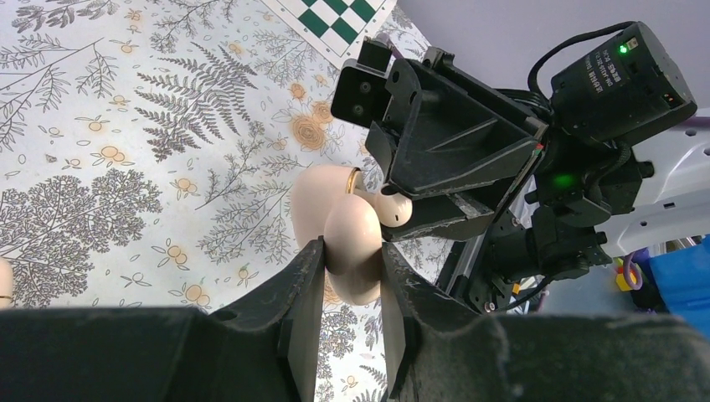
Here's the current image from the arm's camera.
Is the spot at (29, 32) nearer to the point the photo was taken from than the spot at (426, 28)? Return JSON.
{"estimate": true}
Checking: how far is the spot at (186, 75) from my camera right now in cm? Return JSON.
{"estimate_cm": 35.2}
Which one is farther, camera-wise: the spot at (644, 179) or the spot at (378, 22)? Return JSON.
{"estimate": "spot at (378, 22)"}
Let me know the depth of the spot at (539, 46). Measure in cm. Return JSON.
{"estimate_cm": 61.4}
Estimate the camera's range to the spot at (79, 122). Measure in cm. Return JSON.
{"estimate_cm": 28.3}
